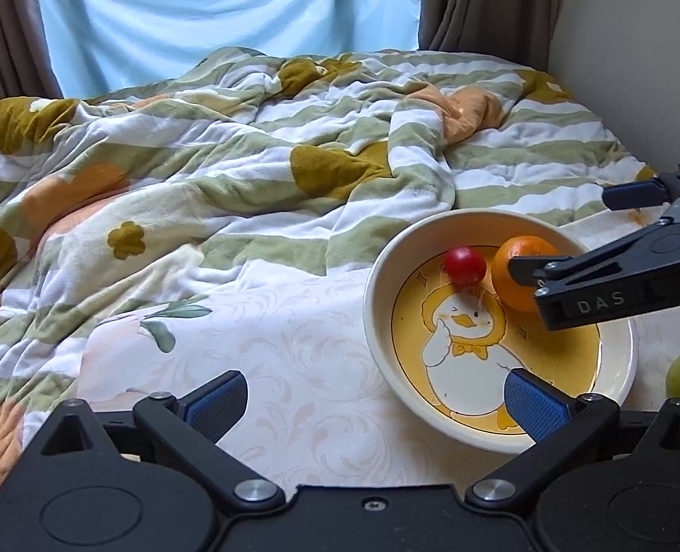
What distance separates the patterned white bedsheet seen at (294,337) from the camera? 28.7 centimetres
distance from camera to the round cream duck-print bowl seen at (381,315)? 26.7 centimetres
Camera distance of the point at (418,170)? 59.1 centimetres
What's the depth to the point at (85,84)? 113.0 centimetres
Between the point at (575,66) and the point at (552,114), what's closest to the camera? the point at (552,114)
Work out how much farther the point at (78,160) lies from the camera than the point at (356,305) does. 34.1 centimetres
